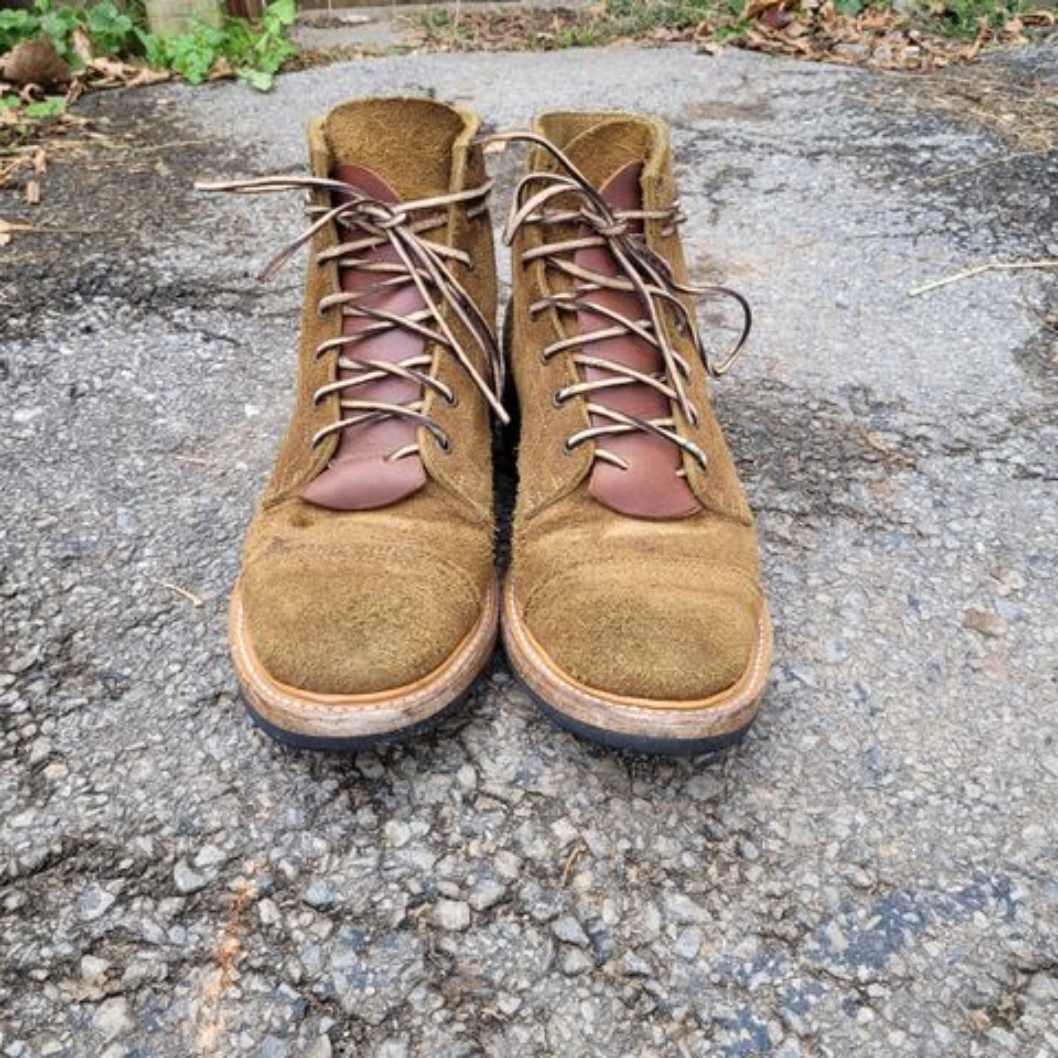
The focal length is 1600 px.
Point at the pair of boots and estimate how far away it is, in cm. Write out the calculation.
Location: (422, 448)
Edges: (466, 113), (558, 721)
Size in the image = √((558 − 466)² + (721 − 113)²) = 615 px
Physical size ≈ 27.9 cm
Depth = focal length × physical size ÷ size in the image = 1600 × 27.9 ÷ 615 = 72.6 cm
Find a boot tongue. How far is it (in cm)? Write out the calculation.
Location: (642, 402)
Edges: (602, 124), (642, 516)
Size in the image = √((642 − 602)² + (516 − 124)²) = 394 px
Physical size ≈ 18.3 cm
Depth = focal length × physical size ÷ size in the image = 1600 × 18.3 ÷ 394 = 74.3 cm
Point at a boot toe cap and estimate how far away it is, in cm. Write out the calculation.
Location: (355, 618)
Edges: (245, 618), (479, 616)
Size in the image = √((479 − 245)² + (618 − 616)²) = 234 px
Physical size ≈ 9.8 cm
Depth = focal length × physical size ÷ size in the image = 1600 × 9.8 ÷ 234 = 67.0 cm
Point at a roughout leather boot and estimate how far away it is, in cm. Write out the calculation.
Location: (378, 439)
Edges: (351, 748), (413, 100)
Size in the image = √((413 − 351)² + (748 − 100)²) = 651 px
Physical size ≈ 29.6 cm
Depth = focal length × physical size ÷ size in the image = 1600 × 29.6 ÷ 651 = 72.7 cm
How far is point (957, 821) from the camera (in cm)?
67.7
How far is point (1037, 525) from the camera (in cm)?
83.8
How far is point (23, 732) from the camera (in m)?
0.71
